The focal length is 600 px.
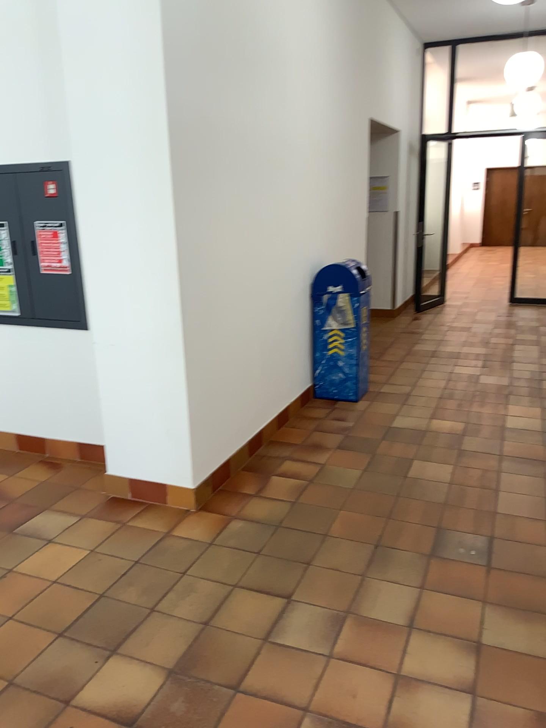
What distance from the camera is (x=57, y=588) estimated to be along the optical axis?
254cm

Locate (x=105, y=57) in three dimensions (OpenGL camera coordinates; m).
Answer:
(-0.76, 1.37, -2.76)

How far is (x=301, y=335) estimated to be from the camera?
4.51 m

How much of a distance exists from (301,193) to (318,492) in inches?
84.0

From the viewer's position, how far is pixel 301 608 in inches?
94.6

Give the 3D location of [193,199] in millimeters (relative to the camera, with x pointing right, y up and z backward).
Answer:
(-381, 762, -2938)

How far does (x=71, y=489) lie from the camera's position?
3436mm

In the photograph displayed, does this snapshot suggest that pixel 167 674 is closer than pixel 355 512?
Yes

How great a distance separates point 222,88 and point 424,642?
106 inches

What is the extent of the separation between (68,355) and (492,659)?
9.31ft

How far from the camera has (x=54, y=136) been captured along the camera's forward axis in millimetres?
3420

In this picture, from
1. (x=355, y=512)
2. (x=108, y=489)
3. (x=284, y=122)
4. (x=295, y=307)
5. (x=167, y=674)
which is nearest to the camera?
(x=167, y=674)

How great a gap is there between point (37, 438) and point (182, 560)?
1.83 meters

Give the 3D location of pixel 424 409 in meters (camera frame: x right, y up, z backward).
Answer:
(1.13, -0.40, -4.52)

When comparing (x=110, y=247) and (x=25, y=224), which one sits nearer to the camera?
(x=110, y=247)

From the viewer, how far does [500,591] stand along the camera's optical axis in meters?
2.47

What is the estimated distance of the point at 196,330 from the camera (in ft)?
10.0

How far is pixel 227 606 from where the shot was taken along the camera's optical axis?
243 cm

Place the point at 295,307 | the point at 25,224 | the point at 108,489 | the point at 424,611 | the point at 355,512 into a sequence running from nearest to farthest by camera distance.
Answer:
the point at 424,611, the point at 355,512, the point at 108,489, the point at 25,224, the point at 295,307

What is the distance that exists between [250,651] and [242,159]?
2.46 metres

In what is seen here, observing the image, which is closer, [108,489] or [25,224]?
[108,489]

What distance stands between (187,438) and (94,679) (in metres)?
1.25

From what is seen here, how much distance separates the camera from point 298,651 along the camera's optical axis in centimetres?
218
